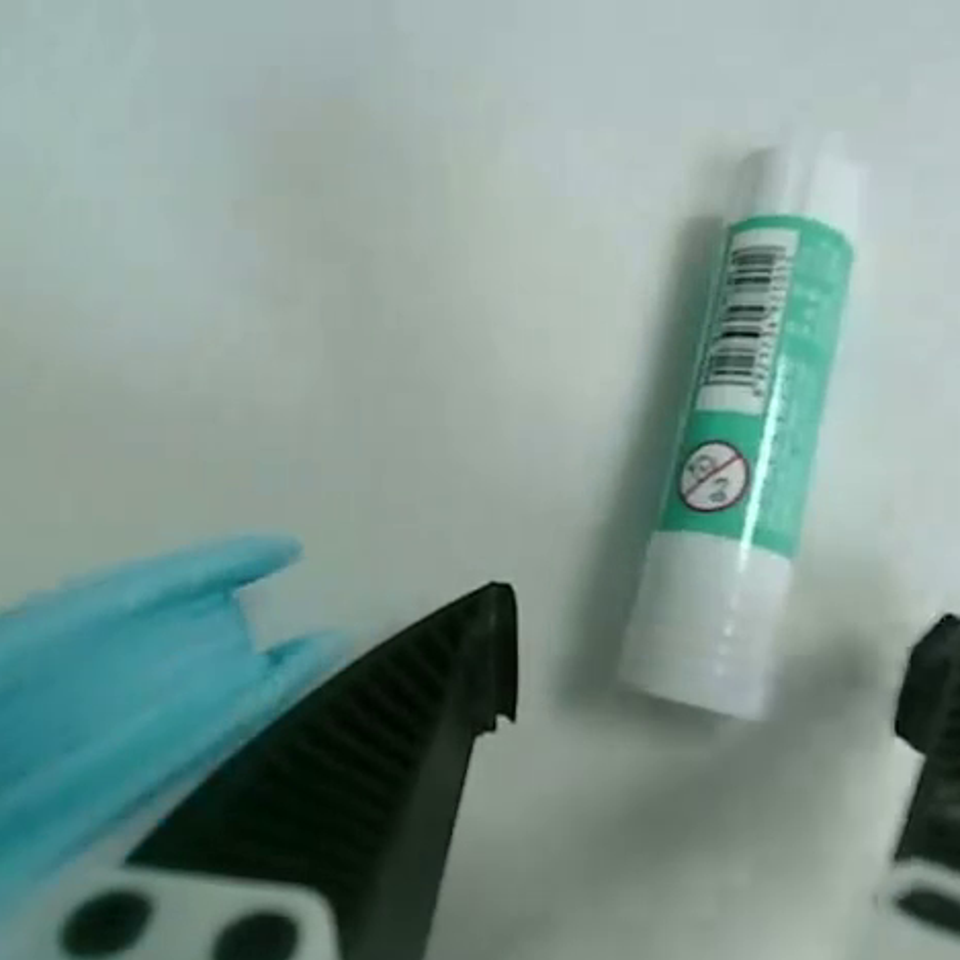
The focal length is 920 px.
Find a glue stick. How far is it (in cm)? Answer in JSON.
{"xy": [717, 574], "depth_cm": 14.5}
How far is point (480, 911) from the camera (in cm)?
14.1
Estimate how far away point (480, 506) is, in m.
0.161
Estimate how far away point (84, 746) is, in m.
0.157
